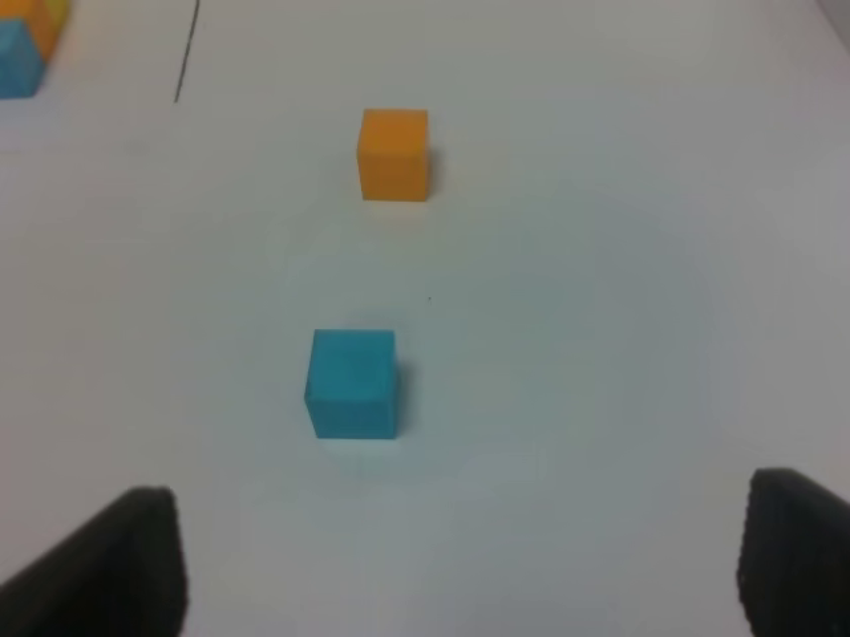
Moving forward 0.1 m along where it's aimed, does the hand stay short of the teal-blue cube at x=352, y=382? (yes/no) Yes.
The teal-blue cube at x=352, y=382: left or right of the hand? Left.
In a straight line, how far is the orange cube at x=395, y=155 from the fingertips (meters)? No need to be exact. Approx. 0.38 m.
